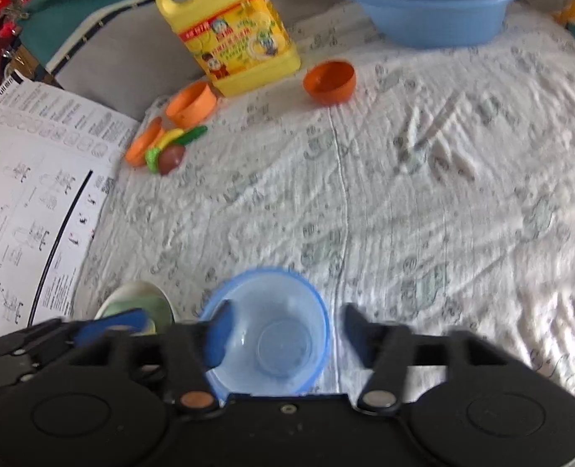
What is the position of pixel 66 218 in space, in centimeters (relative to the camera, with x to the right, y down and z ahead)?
(-44.7, -3.0, 51.4)

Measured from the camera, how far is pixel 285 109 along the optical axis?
39.6 centimetres

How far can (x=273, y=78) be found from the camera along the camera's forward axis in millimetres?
445

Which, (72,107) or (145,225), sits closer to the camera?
(145,225)

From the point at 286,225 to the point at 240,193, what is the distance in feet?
0.266

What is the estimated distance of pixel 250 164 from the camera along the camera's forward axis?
368mm

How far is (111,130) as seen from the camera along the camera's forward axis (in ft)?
2.177

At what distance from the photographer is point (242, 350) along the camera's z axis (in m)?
0.254

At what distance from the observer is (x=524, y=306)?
16.7 cm

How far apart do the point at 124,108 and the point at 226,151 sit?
1.654ft

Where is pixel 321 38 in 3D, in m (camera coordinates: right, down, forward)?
(0.058, -0.326, 0.443)

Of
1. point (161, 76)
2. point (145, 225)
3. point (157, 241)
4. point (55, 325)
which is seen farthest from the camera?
point (161, 76)

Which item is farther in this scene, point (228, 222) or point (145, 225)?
point (145, 225)

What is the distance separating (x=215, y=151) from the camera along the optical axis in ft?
1.378

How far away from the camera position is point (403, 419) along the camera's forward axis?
5.0 centimetres

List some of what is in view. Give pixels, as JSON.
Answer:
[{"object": "clear bowl", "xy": [276, 334]}]

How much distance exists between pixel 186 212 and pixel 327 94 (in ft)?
0.736

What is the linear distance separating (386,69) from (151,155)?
37.5 centimetres
